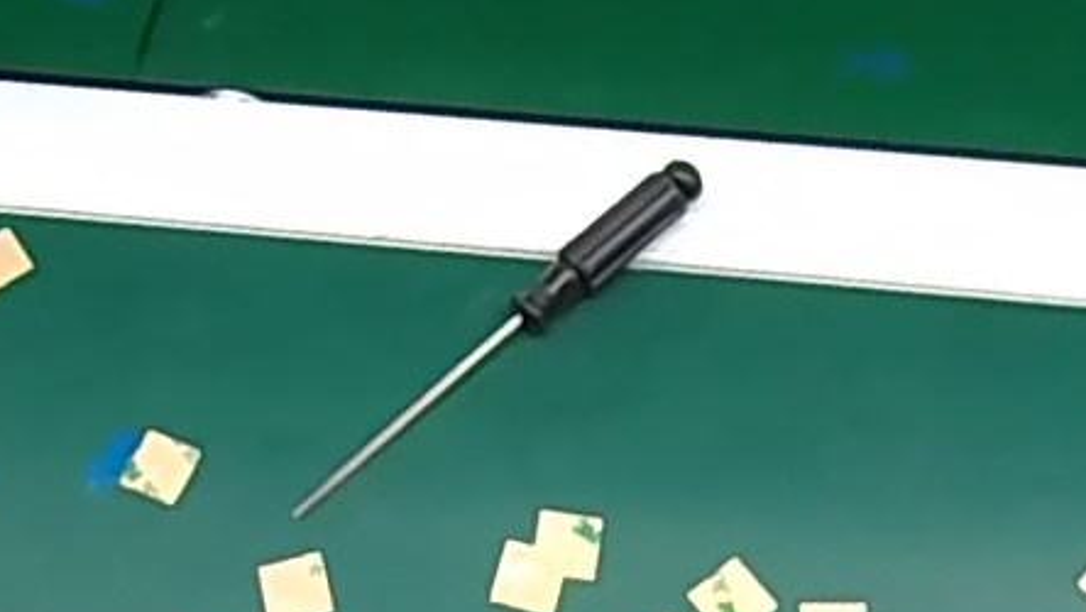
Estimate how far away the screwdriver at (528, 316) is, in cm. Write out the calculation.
Opposite edges: (291, 516), (697, 169)
True span across the view: about 13.4 cm
Span in pixels = sqrt((697 - 291)^2 + (516 - 169)^2) = 534 px
Focal length: about 1450 px
Depth = focal length * true span / span in pixels = 1450 * 13.4 / 534 = 36.4 cm
